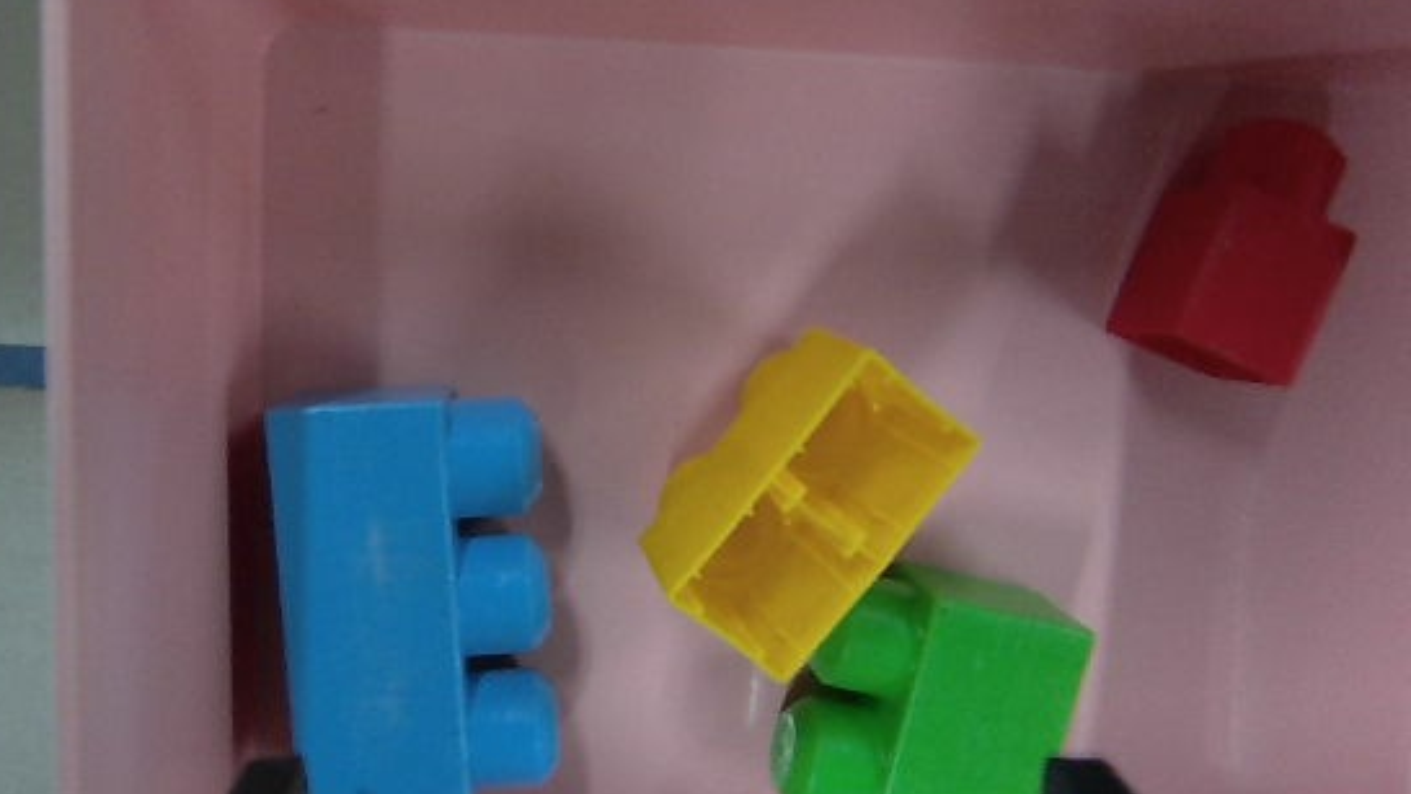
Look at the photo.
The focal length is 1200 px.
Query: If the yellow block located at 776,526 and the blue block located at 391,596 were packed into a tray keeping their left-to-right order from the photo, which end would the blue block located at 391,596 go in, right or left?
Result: Left
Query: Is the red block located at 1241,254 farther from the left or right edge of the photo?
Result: Left
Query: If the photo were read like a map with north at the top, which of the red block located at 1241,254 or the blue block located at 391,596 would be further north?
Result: The red block
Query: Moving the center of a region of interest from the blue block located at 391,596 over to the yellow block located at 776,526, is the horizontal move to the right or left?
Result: Right
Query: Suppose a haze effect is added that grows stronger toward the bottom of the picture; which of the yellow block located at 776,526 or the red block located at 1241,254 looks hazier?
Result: The yellow block
